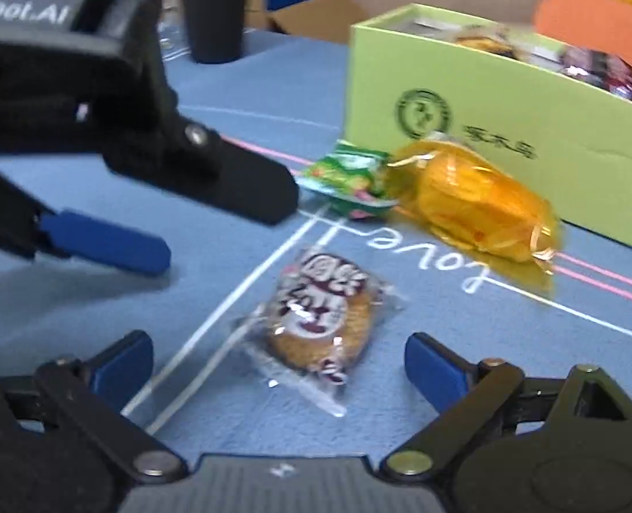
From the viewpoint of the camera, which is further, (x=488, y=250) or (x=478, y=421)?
(x=488, y=250)

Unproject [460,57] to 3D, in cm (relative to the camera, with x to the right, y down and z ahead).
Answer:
(8.7, -11.5, 22.3)

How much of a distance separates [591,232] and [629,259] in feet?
0.110

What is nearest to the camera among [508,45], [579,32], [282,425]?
[282,425]

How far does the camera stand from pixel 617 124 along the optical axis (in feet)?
0.650

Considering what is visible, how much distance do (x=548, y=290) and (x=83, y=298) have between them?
9.25 inches

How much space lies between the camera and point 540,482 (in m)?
0.050

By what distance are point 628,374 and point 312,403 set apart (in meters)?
0.154

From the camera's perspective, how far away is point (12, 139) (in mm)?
75

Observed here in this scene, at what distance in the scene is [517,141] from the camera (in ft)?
0.778

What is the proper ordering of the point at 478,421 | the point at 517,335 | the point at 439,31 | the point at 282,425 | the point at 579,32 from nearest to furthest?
the point at 478,421 < the point at 282,425 < the point at 517,335 < the point at 439,31 < the point at 579,32

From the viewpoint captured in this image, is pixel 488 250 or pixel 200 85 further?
pixel 200 85

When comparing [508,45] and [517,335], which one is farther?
[508,45]

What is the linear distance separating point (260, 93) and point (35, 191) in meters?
0.217

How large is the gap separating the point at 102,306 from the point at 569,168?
271 mm

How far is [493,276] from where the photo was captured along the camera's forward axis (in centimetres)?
21.1

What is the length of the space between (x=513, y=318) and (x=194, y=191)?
15.9 centimetres

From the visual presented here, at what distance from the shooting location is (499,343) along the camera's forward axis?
18.0 centimetres

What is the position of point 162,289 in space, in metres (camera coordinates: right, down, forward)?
(-0.071, 0.016, 0.193)

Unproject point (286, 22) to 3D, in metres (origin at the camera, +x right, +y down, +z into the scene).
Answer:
(-0.039, -0.348, 0.575)

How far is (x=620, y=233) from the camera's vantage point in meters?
0.233

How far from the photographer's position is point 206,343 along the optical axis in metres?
0.173

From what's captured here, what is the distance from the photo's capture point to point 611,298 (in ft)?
0.661
